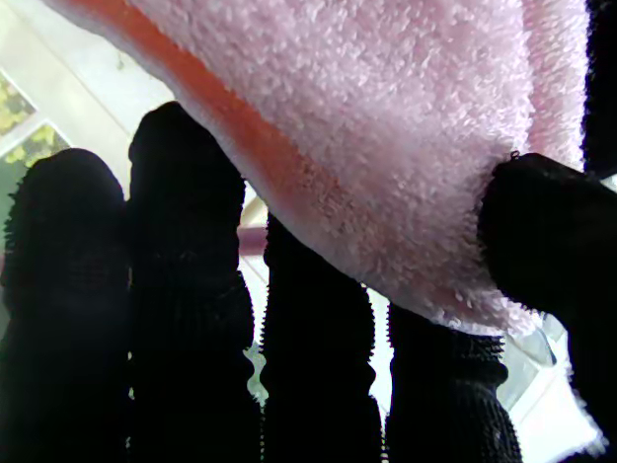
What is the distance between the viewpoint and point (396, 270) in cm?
9.6

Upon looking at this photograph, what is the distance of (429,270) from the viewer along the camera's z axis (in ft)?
0.313

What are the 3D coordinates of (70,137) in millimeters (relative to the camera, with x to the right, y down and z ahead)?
(-223, -89, 516)

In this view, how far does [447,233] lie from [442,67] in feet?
0.093

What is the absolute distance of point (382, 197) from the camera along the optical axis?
3.62 inches

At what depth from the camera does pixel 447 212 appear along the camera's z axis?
93 mm

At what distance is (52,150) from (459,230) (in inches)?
19.68

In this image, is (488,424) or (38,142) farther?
(38,142)

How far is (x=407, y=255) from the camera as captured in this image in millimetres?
95

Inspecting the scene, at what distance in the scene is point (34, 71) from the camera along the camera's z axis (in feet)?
1.659

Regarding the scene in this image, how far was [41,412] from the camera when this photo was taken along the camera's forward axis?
0.082 metres

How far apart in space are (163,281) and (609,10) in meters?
0.140

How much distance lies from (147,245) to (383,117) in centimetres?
4.5

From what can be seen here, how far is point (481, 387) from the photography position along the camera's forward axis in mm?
102

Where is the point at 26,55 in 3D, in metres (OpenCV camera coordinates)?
(-0.260, -0.163, 0.504)

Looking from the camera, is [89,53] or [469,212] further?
[89,53]

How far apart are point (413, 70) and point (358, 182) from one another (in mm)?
21

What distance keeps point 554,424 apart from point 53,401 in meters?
0.740

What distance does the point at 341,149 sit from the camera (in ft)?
0.291

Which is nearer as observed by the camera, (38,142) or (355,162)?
(355,162)

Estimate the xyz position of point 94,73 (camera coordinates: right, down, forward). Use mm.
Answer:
(-205, -153, 523)
